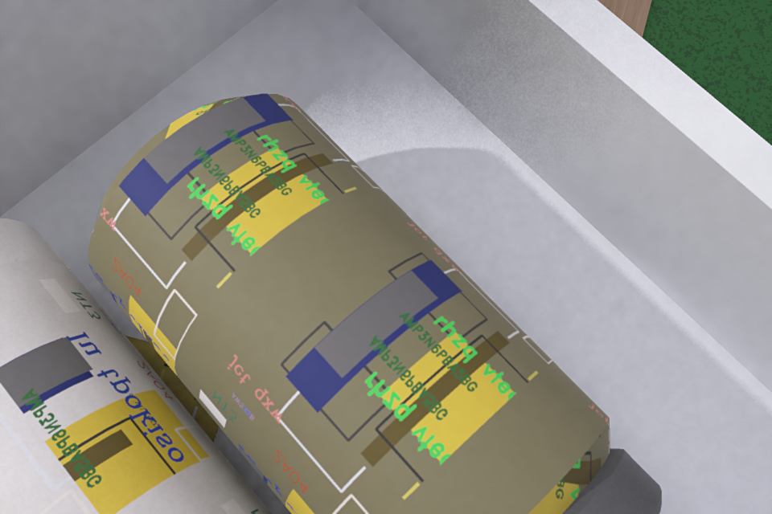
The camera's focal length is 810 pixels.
Point [22, 336] is how far from the camera? (Unit: centimeters) Just the number. Answer: 17.9
what's the gap in depth from point [655, 152] to point [74, 263]
(Unit: centimeters) Just the number. Answer: 5.9
Guess how far point [634, 259] is from the lens. (Unit: centimeters) Just the number. Answer: 23.8
Along the viewing direction, how far away is point [647, 469]? (Unit: centimeters) Just the number. Answer: 22.2
distance from camera to point [259, 484]? (Unit: centimeters) Just the number. Answer: 22.5
Not the pixel distance, the real one: how far is point [647, 469] from point [259, 484]? (Unit: centimeters) Just the number. Answer: 10.8
Using depth, how far is point [655, 152] from point [564, 357]? (Unit: centimeters) Just the number. Answer: 7.1
Length of the straight line joining point [634, 259] and point [74, 263]? (Unit: centimeters) Just the number. Answer: 16.9
